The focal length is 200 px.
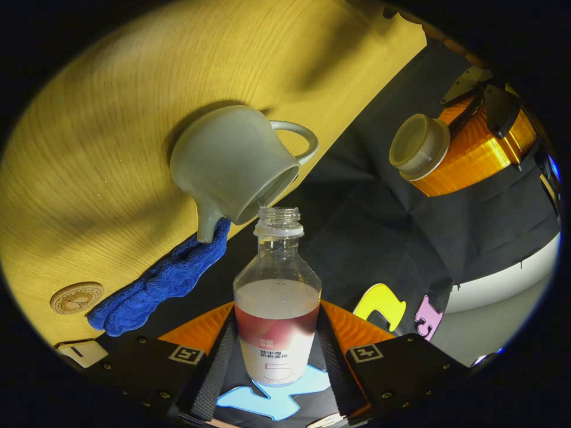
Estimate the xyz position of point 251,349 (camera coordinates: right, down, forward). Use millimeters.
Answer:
(-22, 105, 97)

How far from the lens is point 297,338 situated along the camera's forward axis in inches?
3.72

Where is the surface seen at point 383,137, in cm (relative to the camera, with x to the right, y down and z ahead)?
(37.1, -33.0, 59.5)

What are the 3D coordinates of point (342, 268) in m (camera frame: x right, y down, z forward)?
(0.176, 0.188, 0.545)

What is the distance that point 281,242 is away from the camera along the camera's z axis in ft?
0.35

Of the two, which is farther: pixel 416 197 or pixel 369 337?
pixel 416 197

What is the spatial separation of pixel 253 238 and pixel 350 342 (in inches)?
18.68

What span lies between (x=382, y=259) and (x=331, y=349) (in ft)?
2.11

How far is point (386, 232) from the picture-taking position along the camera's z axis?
69.8cm

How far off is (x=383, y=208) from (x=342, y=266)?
0.41 metres

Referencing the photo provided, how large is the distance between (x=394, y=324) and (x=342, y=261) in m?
0.36

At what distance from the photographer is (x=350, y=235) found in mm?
624

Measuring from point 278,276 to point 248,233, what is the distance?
17.75 inches

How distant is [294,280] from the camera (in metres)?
0.10

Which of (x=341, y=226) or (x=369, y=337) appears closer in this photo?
(x=369, y=337)

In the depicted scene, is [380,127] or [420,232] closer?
[380,127]

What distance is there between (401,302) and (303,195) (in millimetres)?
600

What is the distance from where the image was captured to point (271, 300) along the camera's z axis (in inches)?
3.67

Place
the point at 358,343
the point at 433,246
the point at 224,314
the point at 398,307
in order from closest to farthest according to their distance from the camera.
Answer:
the point at 358,343 < the point at 224,314 < the point at 398,307 < the point at 433,246

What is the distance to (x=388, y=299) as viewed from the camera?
0.54m

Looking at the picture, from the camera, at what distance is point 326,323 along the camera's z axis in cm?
9.9

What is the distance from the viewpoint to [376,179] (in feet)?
2.80

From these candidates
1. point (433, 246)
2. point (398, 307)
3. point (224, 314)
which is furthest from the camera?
point (433, 246)
